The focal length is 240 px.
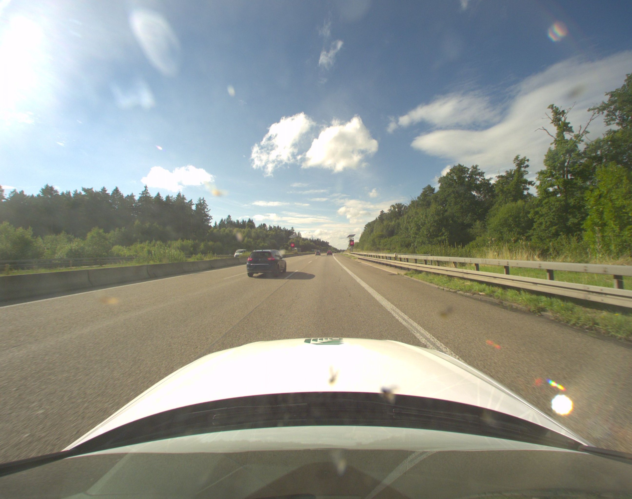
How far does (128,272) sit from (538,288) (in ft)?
57.2

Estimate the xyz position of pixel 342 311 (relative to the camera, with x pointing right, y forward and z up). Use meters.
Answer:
(0.55, 5.85, -1.56)

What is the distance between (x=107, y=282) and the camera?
37.8ft

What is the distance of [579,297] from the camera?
498cm

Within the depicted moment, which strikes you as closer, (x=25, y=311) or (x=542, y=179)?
(x=25, y=311)

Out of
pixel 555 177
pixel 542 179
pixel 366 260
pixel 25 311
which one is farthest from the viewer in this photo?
pixel 542 179

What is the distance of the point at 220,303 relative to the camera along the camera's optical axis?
7046mm

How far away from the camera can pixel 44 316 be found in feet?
19.3

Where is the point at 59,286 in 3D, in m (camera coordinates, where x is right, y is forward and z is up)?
(-10.44, 9.46, -1.52)

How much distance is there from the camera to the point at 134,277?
13.2 m

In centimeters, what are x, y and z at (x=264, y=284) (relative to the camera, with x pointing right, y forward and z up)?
(-262, 1101, -168)

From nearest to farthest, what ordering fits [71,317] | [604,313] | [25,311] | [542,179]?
[604,313]
[71,317]
[25,311]
[542,179]

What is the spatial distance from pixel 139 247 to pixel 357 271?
249 ft

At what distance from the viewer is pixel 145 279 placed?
1383 centimetres

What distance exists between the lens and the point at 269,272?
1231 centimetres

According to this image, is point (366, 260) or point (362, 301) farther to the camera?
point (366, 260)

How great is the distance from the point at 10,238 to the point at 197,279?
29.8 metres

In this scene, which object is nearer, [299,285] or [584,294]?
[584,294]

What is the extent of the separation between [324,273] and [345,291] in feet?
22.6

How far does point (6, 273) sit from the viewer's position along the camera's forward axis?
941 cm

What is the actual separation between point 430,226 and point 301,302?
178ft

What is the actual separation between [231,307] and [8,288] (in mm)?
8311

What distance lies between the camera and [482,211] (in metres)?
69.5
